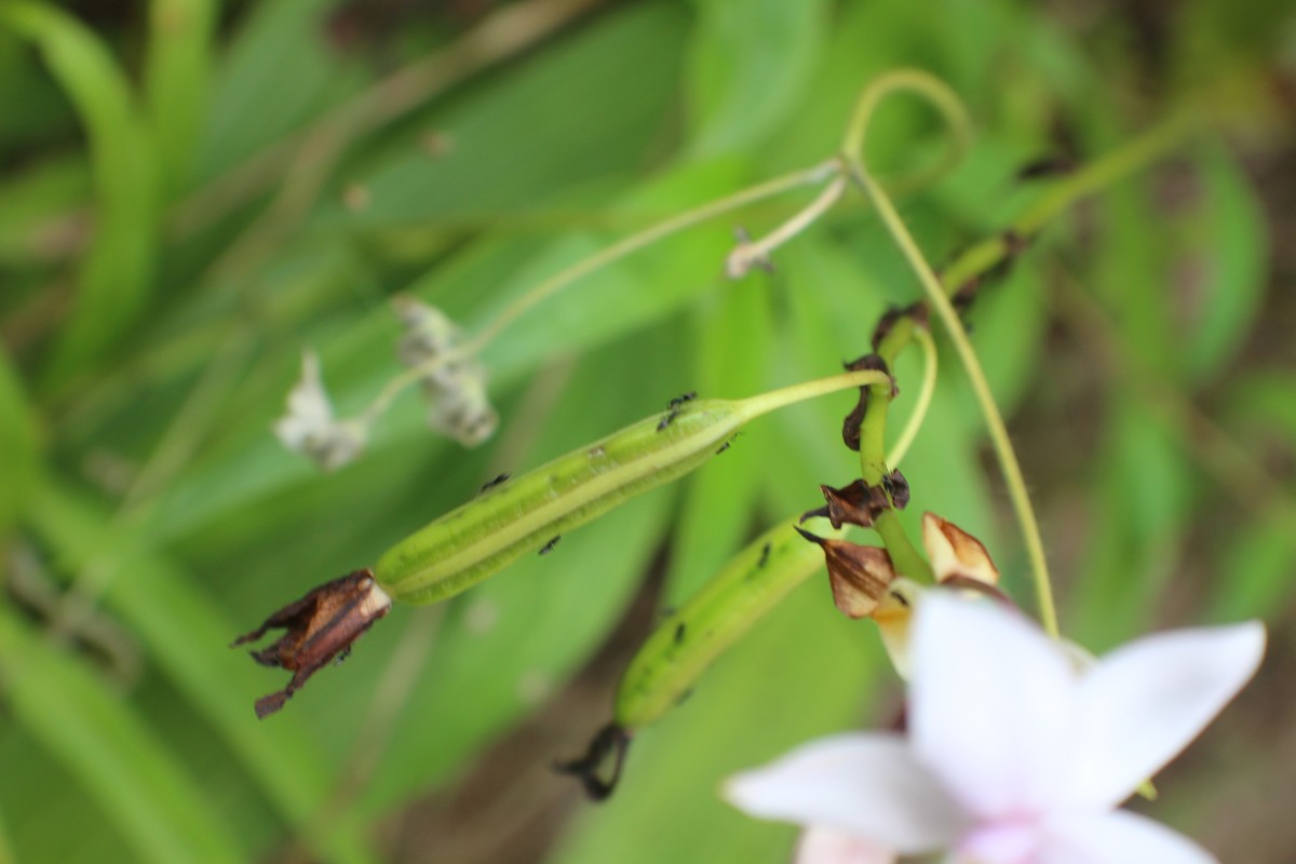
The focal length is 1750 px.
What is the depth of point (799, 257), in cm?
25.1
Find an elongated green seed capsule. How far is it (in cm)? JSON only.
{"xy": [576, 493], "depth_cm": 14.9}
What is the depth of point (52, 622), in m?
0.272
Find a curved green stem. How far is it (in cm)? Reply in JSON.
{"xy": [590, 268], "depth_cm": 19.2}
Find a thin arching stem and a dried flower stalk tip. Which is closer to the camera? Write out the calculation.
Thin arching stem: at (944, 304), depth ≈ 17.3 cm
Dried flower stalk tip: at (318, 631), depth ≈ 15.2 cm
Compare the depths: 15.2 < 17.3
Answer: dried flower stalk tip
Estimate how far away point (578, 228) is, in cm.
24.1
